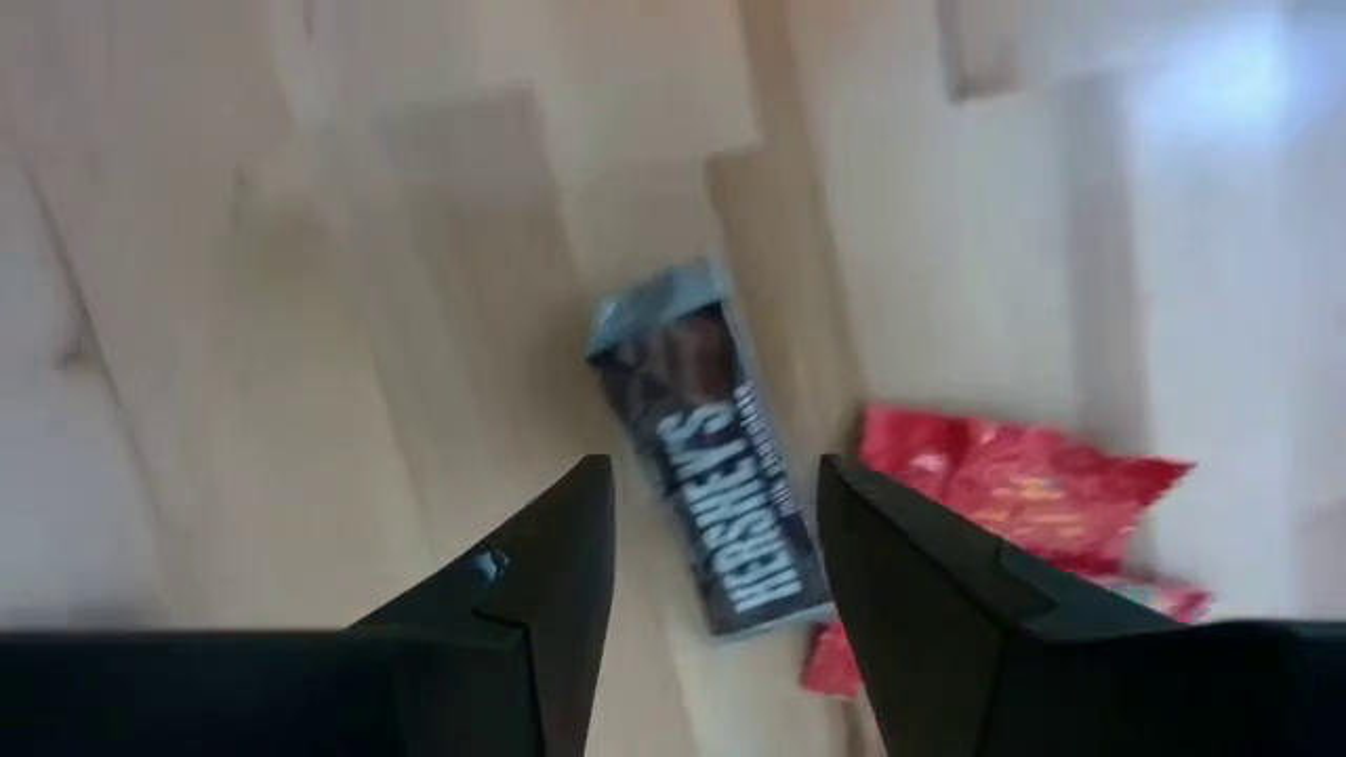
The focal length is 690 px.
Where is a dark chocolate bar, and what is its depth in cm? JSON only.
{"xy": [709, 478], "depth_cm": 13.6}
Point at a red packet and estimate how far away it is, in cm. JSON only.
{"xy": [1008, 501], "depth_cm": 16.1}
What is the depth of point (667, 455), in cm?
13.5
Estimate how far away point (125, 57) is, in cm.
11.8
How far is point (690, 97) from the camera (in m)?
0.137
